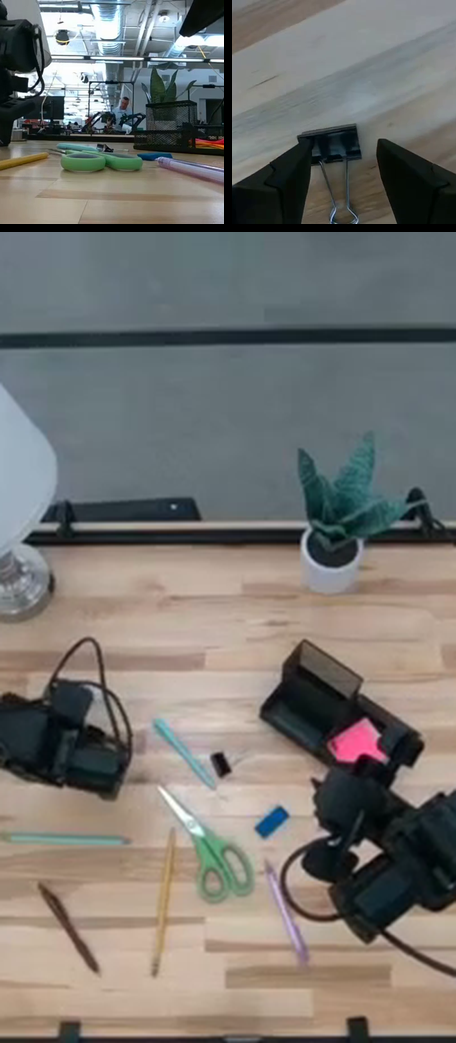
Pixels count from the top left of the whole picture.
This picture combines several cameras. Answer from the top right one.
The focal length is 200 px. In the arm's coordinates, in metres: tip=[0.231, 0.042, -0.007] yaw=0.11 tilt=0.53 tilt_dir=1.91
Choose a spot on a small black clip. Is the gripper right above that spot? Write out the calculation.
Small black clip: pixel (329, 142)
Where the gripper would land: (346, 149)
Error right in the image ≈ -0.010 m
Error up in the image ≈ 0.004 m
Image right, in the arm's axes = (cos(yaw), sin(yaw)) = (cos(0.11), sin(0.11)) = (0.994, 0.110)
Image up, in the arm's axes = (-sin(yaw), cos(yaw)) = (-0.110, 0.994)
Move = error right × image right + error up × image up = -0.010 × (0.994, 0.110) + 0.004 × (-0.110, 0.994) = (-0.010, 0.003) m
Target = tip + move = (0.231, 0.042) + (-0.010, 0.003) = (0.221, 0.045) m
Length of the move = √((-0.010)² + 0.003²) = 0.010 m
Lined up (within 0.02 m)? 0.010 < 0.02, so yes
